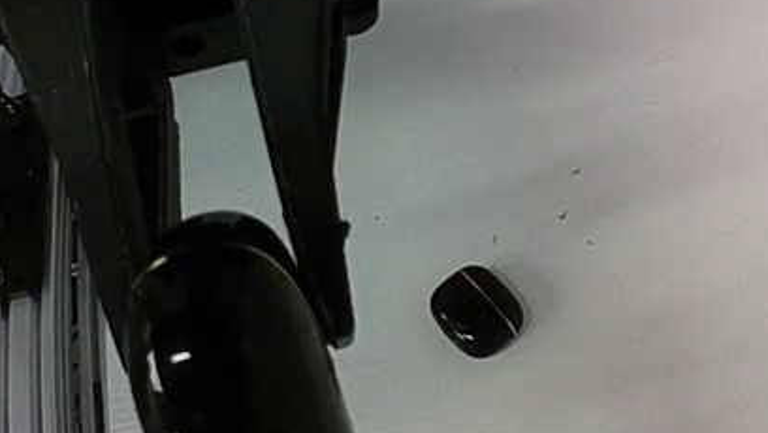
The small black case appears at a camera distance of 36.0 centimetres.
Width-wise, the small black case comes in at 4.7 centimetres.
